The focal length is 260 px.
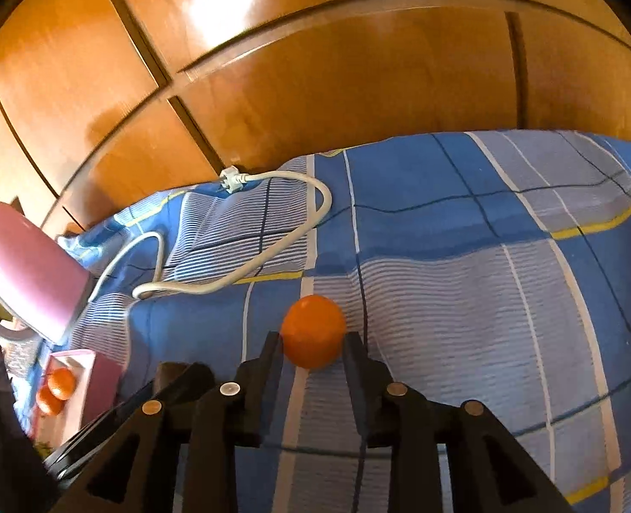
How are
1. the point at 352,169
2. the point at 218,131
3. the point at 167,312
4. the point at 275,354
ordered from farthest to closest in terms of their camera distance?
the point at 218,131
the point at 352,169
the point at 167,312
the point at 275,354

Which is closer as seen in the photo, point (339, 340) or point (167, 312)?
point (339, 340)

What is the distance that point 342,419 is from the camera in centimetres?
10.8

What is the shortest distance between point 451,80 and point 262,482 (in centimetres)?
36.4

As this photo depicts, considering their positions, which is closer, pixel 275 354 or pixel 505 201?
pixel 275 354

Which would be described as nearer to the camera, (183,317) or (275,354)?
(275,354)

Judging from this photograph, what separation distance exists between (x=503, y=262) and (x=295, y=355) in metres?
0.129

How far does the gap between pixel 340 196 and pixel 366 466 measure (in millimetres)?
183

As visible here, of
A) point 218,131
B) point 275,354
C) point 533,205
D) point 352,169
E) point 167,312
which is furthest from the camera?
point 218,131

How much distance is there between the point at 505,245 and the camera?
132mm

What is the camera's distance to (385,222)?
17.3 cm

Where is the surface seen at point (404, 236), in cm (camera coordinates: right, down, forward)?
(5.7, -1.3, 16.2)

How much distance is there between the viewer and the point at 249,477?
3.81 inches

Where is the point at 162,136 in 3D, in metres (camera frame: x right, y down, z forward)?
(-0.196, -0.157, 0.271)

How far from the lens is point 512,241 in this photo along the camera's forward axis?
0.434ft

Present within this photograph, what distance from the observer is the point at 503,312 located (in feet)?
0.361

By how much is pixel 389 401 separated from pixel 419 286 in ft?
0.263

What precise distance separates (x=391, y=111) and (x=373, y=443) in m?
0.286

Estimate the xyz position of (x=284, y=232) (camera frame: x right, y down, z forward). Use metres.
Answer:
(-0.024, -0.019, 0.206)

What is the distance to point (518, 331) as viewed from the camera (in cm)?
10.0

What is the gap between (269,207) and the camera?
229 millimetres

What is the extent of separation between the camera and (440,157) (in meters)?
0.200

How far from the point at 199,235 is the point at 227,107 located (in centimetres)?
14.8
